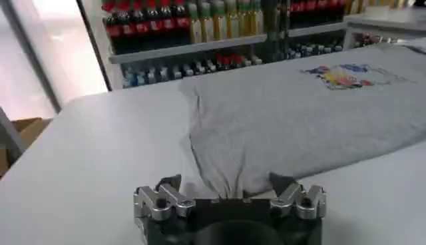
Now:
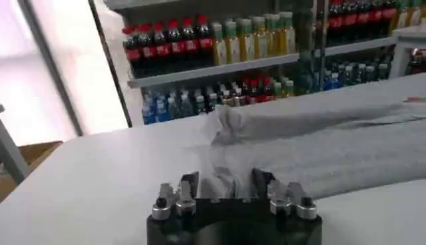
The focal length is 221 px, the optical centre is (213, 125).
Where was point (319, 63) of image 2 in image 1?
[283, 44]
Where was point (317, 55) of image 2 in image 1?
[281, 36]
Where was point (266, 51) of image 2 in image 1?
[238, 31]
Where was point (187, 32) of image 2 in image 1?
[165, 11]
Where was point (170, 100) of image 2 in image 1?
[149, 75]
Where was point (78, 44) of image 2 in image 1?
[53, 19]
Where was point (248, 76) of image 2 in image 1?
[222, 55]
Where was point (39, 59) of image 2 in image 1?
[10, 33]
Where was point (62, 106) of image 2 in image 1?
[39, 82]
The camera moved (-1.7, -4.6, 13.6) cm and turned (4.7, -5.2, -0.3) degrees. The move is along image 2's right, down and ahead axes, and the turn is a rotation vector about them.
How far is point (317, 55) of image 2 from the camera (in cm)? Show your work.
In image 1: (281, 36)
Lens distortion: small
Without the rotation = (281, 36) rotated by (-4.7, 5.2, 0.3) degrees = (302, 54)
Shift in x = 302 - 317 = -15 px
Pixels from centre = 302 - 213 = 89 px
Depth = (focal length · move right - pixels from centre · move ahead) / shift = (221 · (-1.7) - 89 · 13.6) / (-15) = (-375.7 - 1210.4) / (-15) = -1586.1 / (-15) = 105.7 cm
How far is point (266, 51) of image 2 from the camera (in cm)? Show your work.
In image 1: (238, 31)
Lens distortion: small
Without the rotation = (238, 31) rotated by (-4.7, 5.2, 0.3) degrees = (258, 51)
Shift in x = 258 - 266 = -8 px, too small to triangulate
Estimated depth ≈ 110.5 cm
